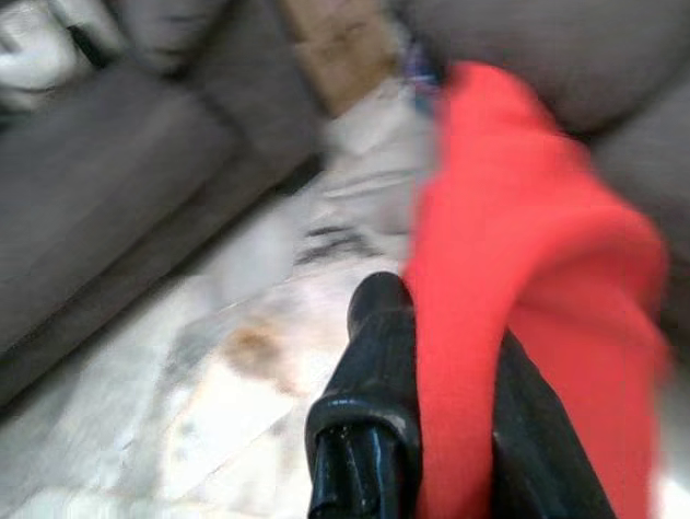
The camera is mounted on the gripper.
How much distance lies between the spot at pixel 37,497 and the spot at pixel 608,49, point to point?
A) 131 centimetres
B) 228 centimetres

A

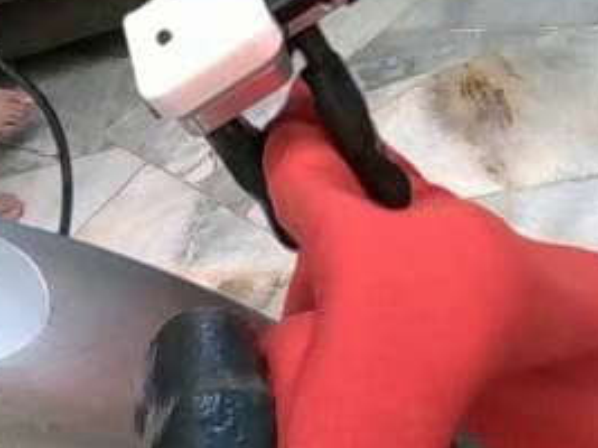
How much distance lies between the spot at pixel 299,19 and the spot at pixel 549,126, point to point?
A) 162 centimetres
B) 91 centimetres
C) 51 centimetres
D) 287 centimetres

B

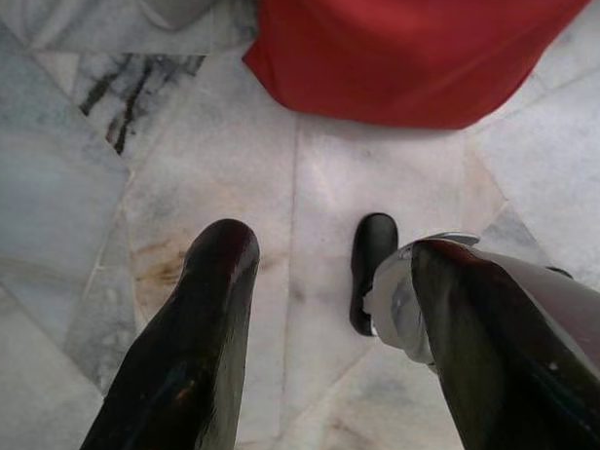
How much distance lies between the spot at pixel 94,63 and the marble floor located at 216,161, point to point?
A) 50 centimetres
B) 24 centimetres

B

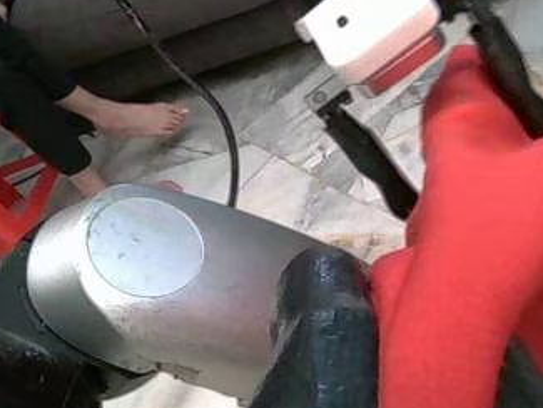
How much distance lies between the spot at pixel 89,301 and the spot at pixel 318,178, point to point?
A) 107 centimetres
B) 221 centimetres

A

